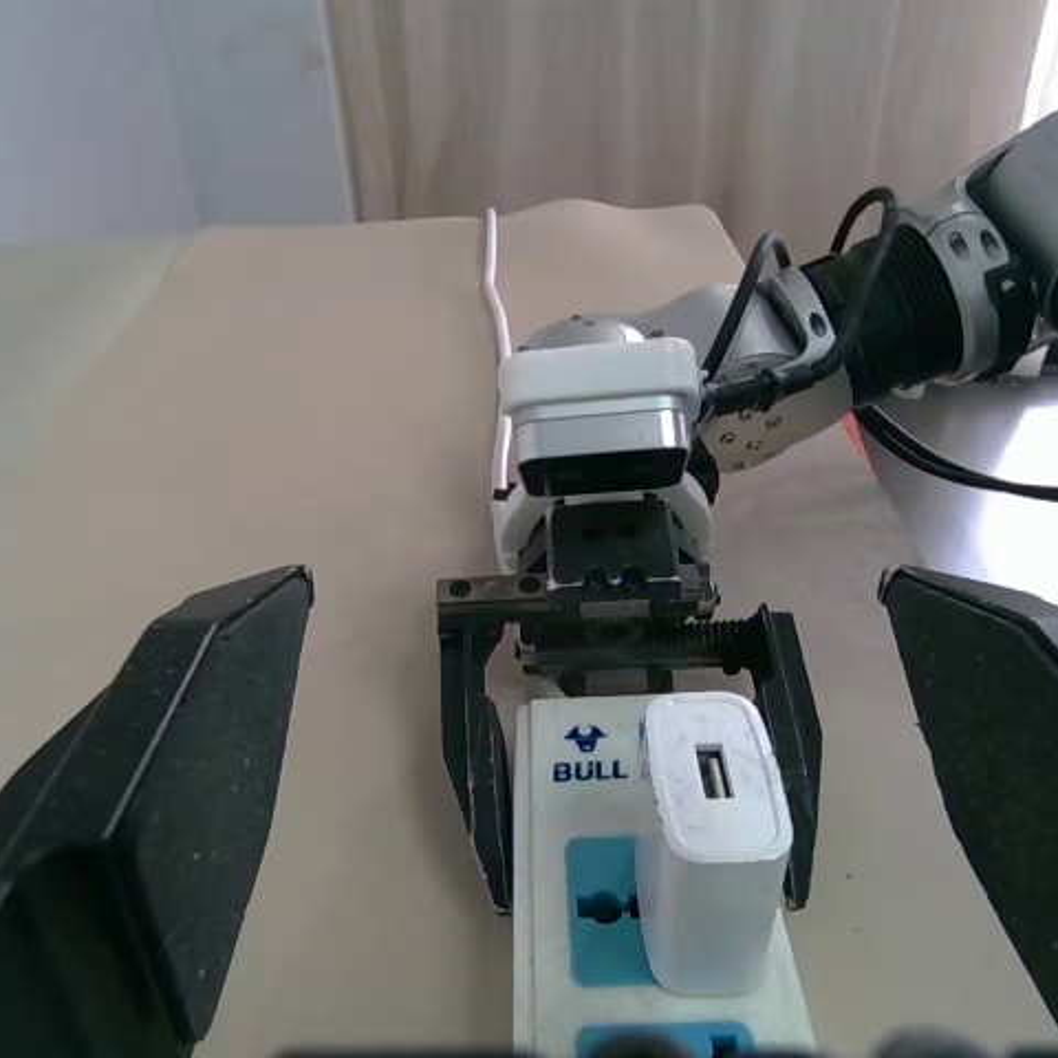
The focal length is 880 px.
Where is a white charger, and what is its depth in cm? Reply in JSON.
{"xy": [710, 867], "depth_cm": 15.6}
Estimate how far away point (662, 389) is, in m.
0.21
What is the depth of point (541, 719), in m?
0.24
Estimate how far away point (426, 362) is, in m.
0.49
